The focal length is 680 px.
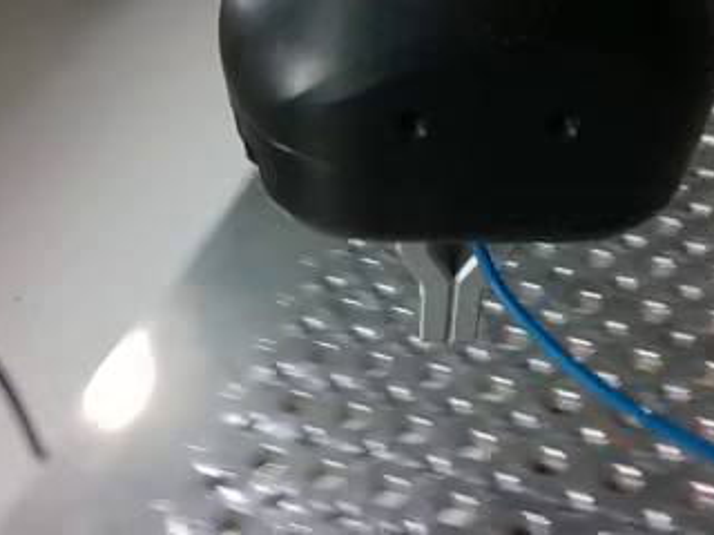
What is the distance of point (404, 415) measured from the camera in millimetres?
206

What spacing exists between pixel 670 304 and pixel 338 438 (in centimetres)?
11.5

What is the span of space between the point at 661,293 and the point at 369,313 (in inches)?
3.86

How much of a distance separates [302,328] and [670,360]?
12.1cm

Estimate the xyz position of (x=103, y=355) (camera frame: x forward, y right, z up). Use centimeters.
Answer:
(24.9, -9.0, -3.2)

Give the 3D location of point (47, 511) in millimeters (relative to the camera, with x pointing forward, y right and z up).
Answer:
(210, -93, -74)

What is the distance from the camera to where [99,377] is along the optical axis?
0.242 m

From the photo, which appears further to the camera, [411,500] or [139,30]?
[139,30]

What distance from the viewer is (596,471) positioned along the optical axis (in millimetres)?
183

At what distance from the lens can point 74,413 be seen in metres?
0.234

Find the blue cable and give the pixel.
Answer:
(592, 386)

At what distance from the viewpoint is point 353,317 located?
236 millimetres

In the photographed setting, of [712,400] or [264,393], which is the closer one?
[712,400]

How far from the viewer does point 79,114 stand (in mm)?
369

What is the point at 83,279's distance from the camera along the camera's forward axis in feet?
0.918

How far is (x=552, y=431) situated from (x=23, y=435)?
0.172m

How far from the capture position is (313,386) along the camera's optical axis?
220 mm

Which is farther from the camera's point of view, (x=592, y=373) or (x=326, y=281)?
(x=326, y=281)
